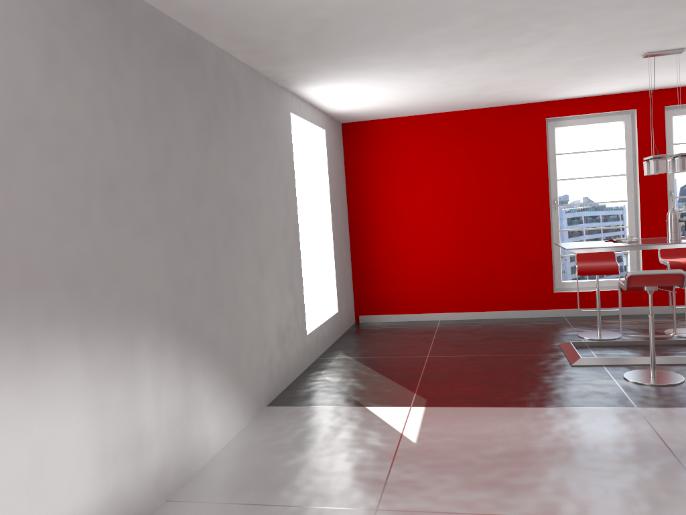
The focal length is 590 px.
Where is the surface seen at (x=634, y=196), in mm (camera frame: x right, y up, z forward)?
(3461, 721, 7063)

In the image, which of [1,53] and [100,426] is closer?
[1,53]

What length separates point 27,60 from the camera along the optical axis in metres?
2.28

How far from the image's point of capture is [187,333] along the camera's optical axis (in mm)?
3384

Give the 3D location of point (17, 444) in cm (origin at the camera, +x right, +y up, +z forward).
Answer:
(-116, -67, 213)

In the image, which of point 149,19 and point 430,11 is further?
point 430,11

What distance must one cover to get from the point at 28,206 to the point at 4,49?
0.57 meters

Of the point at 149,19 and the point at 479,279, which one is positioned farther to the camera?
the point at 479,279

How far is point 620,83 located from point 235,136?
4373 millimetres

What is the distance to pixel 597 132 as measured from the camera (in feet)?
23.3

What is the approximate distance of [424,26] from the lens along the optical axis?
3894mm

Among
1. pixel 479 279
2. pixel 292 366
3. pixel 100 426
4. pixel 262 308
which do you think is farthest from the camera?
pixel 479 279

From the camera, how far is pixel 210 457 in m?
3.58

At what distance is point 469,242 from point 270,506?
200 inches

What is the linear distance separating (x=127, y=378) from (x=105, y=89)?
1.35 meters

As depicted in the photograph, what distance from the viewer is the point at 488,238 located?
737cm

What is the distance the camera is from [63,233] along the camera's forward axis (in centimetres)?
242

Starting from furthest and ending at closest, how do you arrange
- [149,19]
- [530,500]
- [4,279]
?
[149,19]
[530,500]
[4,279]

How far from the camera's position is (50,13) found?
2415 mm

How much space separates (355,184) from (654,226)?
360 centimetres

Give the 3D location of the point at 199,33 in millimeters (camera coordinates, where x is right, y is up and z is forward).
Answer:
(-896, 1400, 3724)

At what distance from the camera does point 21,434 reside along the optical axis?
214cm

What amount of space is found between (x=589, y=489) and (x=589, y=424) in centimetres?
91
